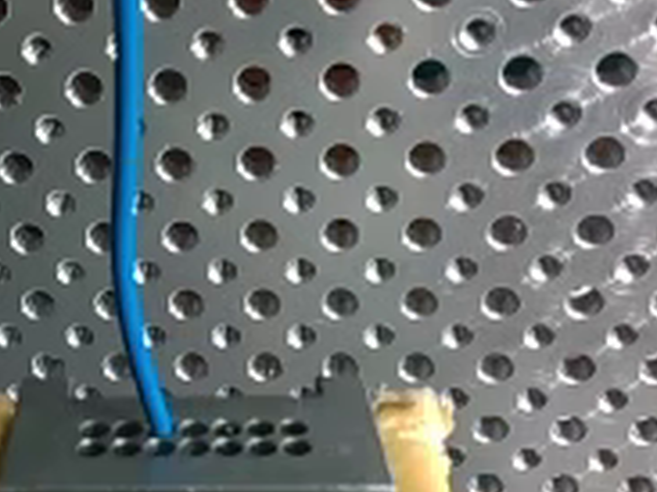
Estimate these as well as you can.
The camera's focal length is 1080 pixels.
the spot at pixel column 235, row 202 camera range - 26.7 cm
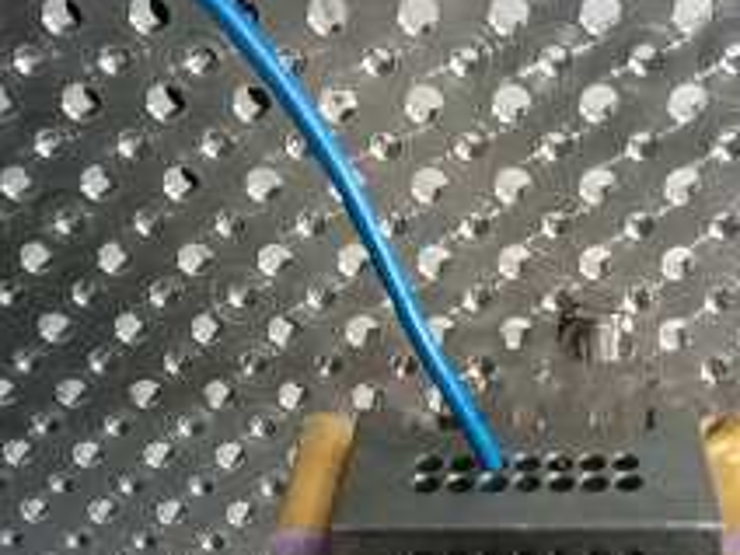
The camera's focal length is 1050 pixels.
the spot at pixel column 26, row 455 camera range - 33.7 cm
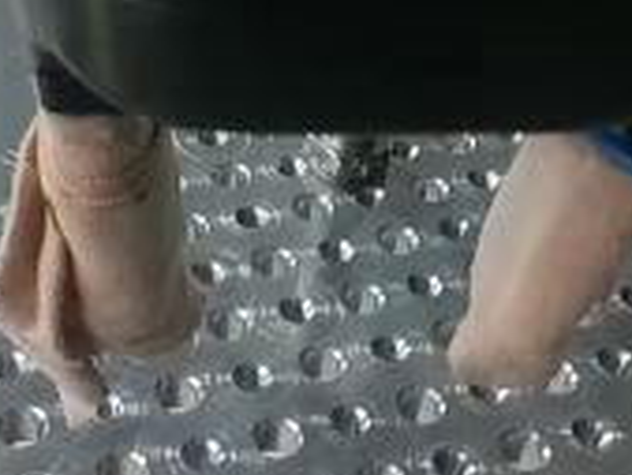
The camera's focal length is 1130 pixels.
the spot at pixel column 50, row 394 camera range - 20.4 cm
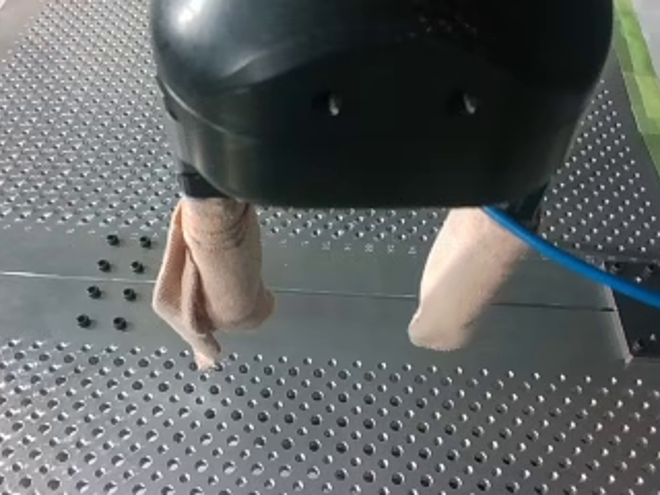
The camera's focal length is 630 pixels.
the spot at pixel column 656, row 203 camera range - 62.9 cm
